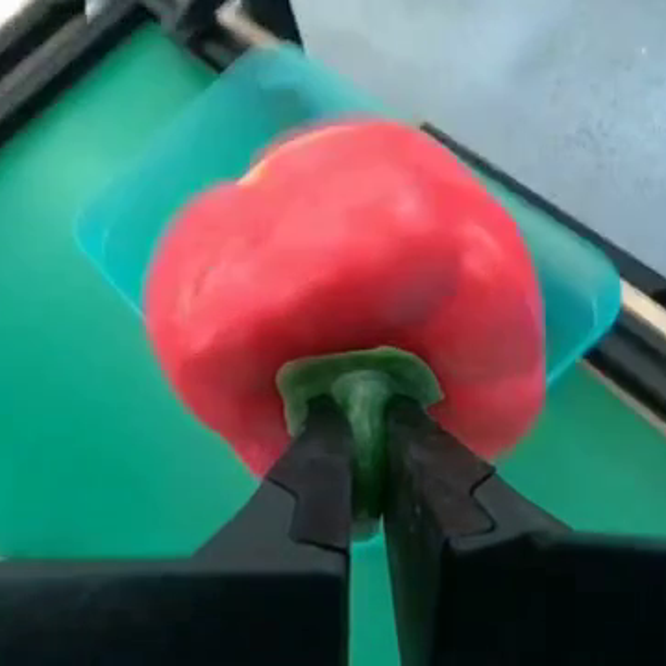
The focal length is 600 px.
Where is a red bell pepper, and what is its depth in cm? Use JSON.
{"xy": [350, 252], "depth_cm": 10.4}
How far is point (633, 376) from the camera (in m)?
0.230
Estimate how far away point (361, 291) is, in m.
0.105
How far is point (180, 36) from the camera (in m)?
0.364
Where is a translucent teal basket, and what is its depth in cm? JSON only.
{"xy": [276, 93], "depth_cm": 26.8}
